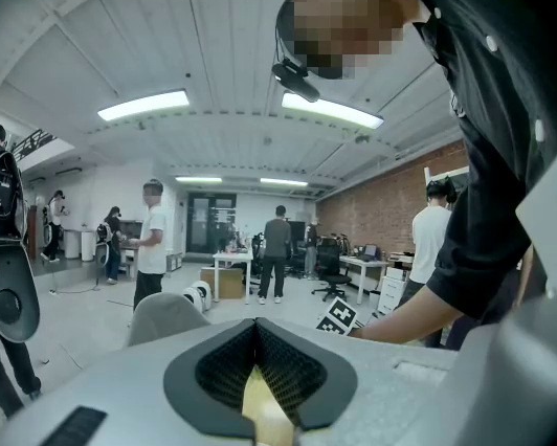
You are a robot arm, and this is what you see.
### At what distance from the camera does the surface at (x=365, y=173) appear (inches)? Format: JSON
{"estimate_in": 145.0}

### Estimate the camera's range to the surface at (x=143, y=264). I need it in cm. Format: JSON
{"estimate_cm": 107.2}

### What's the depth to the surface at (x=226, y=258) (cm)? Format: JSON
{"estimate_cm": 225.3}

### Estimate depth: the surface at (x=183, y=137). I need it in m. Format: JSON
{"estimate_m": 2.583}

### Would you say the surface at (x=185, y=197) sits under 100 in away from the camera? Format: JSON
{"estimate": false}

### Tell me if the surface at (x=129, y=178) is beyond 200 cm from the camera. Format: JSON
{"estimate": true}

